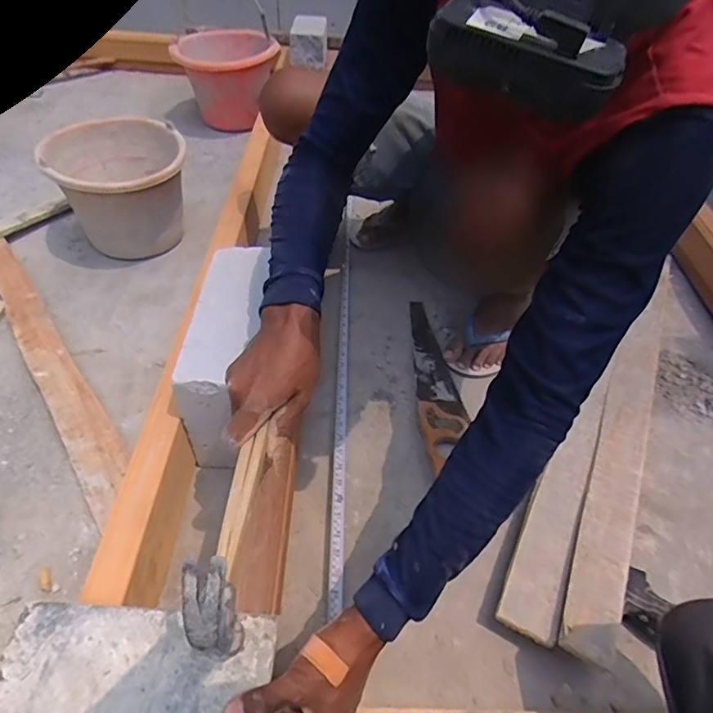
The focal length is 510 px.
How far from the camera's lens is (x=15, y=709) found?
1.424 ft

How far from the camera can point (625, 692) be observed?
0.60 metres

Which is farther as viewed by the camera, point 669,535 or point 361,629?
point 669,535

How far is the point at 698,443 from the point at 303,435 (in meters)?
0.64

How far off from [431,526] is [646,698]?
37.5cm

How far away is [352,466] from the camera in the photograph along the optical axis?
2.513 ft

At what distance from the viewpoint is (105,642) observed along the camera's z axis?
471 millimetres

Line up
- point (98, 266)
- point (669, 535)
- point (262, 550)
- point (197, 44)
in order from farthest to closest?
point (197, 44) > point (98, 266) > point (669, 535) > point (262, 550)

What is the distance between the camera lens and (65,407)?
30.78 inches

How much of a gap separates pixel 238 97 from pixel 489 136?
43.85 inches

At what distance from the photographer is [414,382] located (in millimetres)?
882

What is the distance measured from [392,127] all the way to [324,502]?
2.042 feet

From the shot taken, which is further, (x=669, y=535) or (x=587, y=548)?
(x=669, y=535)

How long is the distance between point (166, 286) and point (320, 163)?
560mm

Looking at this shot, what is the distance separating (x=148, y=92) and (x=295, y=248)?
1.47 meters

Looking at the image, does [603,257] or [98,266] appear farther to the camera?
[98,266]

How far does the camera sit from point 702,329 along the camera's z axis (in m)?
1.02

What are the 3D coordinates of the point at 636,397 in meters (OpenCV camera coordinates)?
(0.456, 0.067, 0.832)

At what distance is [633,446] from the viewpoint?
75.9cm

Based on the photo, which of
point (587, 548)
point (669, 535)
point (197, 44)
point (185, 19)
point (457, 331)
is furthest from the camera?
point (185, 19)

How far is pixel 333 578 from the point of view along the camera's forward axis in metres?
0.64

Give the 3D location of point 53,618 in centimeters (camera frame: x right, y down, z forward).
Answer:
(-28.6, 24.7, 48.3)

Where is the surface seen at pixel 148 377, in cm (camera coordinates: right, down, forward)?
(-35.2, 3.5, 86.5)
